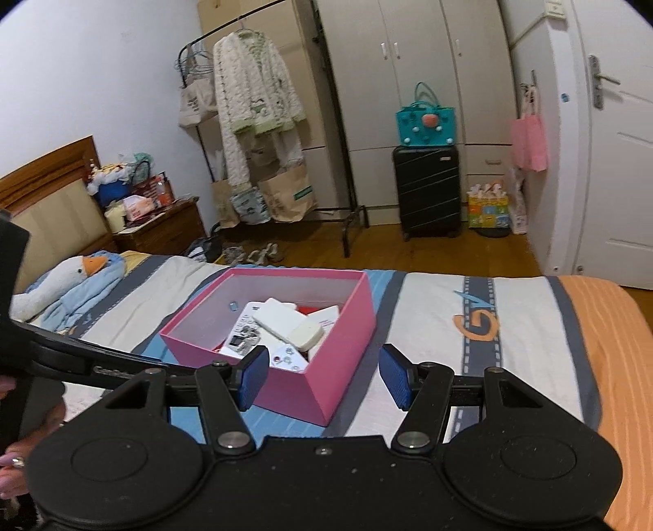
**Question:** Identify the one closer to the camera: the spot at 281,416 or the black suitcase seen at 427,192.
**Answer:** spot at 281,416

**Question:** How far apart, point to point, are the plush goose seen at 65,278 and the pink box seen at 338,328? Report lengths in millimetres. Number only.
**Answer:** 974

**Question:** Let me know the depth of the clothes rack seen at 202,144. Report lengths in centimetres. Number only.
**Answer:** 177.3

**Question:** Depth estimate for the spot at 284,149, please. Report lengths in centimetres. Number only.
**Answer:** 172.0

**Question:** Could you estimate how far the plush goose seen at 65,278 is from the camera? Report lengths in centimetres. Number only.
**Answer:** 75.9

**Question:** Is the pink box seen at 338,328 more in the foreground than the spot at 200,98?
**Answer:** yep

